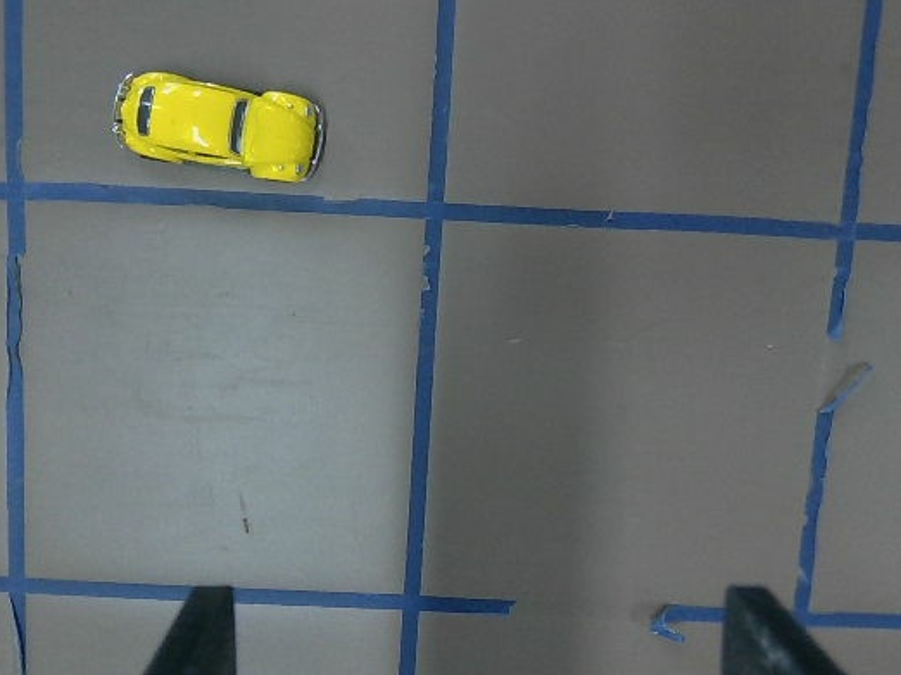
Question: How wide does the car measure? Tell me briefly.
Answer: Side to side, the width of the car is about 4.2 cm.

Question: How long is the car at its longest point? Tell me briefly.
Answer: The true length of the car, not its pixel size, is 11.2 cm.

